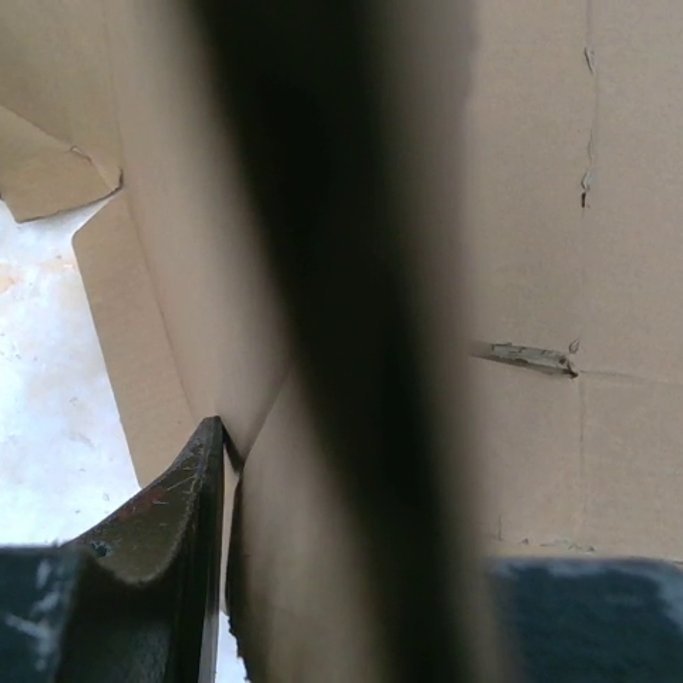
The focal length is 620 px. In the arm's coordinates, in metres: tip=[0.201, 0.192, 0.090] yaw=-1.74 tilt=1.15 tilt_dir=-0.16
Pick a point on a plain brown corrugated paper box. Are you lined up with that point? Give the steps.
Plain brown corrugated paper box: pixel (659, 134)
Where the gripper would land, going straight down: (246, 461)
Offset right in the picture ~ 0.153 m
Offset up in the picture ~ 0.118 m
Picture right, in the arm's axes = (cos(yaw), sin(yaw)) = (cos(-1.74), sin(-1.74)) = (-0.168, -0.986)
Picture up, in the arm's axes = (-sin(yaw), cos(yaw)) = (0.986, -0.168)
Move = offset right * picture right + offset up * picture up = 0.153 * (-0.168, -0.986) + 0.118 * (0.986, -0.168) = (0.091, -0.171) m
New position = tip + move = (0.201, 0.192) + (0.091, -0.171) = (0.292, 0.021) m
Length of the move = sqrt(0.091**2 + (-0.171)**2) = 0.194 m
Lined up (within 0.02 m)? 0.194 >= 0.02, so no
